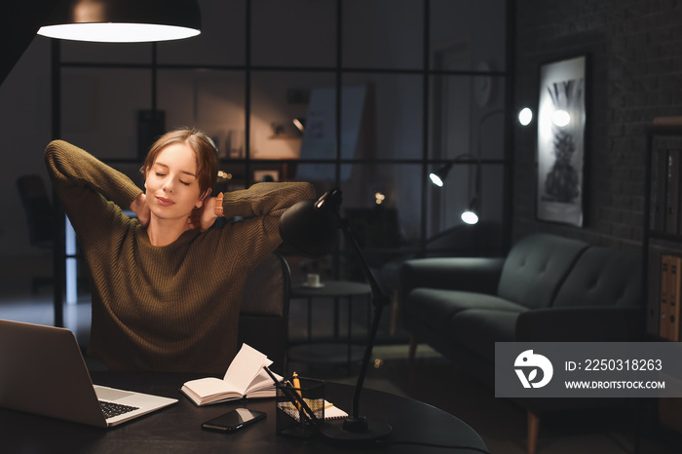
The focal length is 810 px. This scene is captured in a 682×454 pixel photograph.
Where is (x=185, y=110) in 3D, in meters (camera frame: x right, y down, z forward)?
(-0.99, -0.74, 5.11)

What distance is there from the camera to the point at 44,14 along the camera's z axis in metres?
1.74

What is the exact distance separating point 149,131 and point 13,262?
13.4 feet

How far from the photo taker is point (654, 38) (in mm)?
3906

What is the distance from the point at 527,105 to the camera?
17.3 ft

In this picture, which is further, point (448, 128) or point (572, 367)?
point (448, 128)

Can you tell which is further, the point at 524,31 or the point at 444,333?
the point at 524,31

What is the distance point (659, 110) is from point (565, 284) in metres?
1.01

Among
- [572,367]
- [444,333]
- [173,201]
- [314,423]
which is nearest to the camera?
[314,423]

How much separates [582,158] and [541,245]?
1.82 feet

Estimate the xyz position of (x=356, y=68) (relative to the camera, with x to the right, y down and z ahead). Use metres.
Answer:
(0.10, -1.04, 5.30)

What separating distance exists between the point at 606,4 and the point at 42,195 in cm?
491

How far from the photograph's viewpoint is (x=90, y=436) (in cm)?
154

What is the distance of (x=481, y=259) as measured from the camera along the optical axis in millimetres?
5156

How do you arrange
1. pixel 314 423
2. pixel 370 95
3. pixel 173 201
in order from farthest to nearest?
pixel 370 95 → pixel 173 201 → pixel 314 423

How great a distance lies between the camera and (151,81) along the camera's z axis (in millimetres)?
5086

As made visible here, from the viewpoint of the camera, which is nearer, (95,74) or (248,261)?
(248,261)

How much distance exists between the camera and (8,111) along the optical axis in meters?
8.34

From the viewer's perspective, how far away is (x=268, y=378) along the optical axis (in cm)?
181

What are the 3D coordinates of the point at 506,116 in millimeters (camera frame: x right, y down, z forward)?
(1138, -762, 5555)

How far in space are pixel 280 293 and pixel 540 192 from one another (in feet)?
10.5

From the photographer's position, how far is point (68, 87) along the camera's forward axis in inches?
198

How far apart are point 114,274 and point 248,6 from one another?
338 centimetres
